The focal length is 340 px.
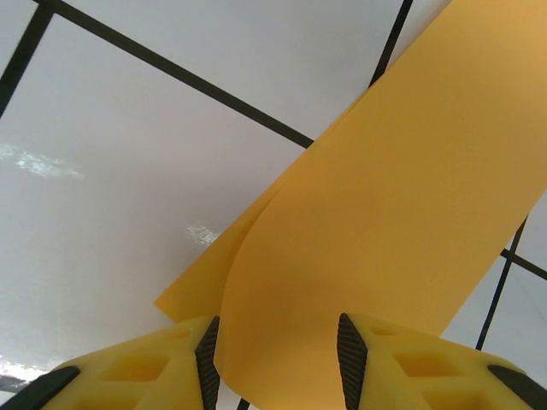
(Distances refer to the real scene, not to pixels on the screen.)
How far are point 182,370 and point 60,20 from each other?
9.6cm

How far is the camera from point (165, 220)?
0.104m

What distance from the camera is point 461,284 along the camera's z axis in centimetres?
14.7

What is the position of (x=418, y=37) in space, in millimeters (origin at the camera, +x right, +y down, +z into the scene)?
(57, -68, 132)

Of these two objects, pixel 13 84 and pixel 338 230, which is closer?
pixel 13 84

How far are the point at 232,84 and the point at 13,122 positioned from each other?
62mm

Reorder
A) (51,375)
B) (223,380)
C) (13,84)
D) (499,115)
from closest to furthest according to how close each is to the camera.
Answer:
1. (51,375)
2. (13,84)
3. (223,380)
4. (499,115)

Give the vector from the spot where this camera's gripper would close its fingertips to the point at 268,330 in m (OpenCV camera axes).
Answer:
(-0.004, 0.007, 0.023)

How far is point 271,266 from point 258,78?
6.3 cm

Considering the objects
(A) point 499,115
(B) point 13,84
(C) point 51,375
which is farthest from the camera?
(A) point 499,115

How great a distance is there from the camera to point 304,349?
12.2 centimetres

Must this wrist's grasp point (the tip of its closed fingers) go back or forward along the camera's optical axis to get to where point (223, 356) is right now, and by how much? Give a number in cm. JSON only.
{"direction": "forward", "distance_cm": 1.8}

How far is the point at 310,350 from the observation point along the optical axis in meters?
0.122

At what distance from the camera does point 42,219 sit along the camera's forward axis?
0.092 meters

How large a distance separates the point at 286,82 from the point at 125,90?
0.051 meters

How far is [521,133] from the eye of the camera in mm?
153

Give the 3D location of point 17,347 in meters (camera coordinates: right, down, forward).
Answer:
(-0.070, 0.038, 0.092)

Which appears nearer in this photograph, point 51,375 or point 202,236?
point 51,375

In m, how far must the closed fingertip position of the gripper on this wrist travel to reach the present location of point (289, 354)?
0.032

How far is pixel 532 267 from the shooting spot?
163mm

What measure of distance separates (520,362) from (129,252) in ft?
0.611

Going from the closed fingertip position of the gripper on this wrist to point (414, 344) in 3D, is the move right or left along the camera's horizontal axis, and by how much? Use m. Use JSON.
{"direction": "right", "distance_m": 0.028}

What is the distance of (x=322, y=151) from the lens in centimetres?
12.0

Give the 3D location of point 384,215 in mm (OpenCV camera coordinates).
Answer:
(43, 3, 130)

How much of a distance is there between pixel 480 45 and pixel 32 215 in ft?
0.581

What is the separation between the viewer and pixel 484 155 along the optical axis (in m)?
0.147
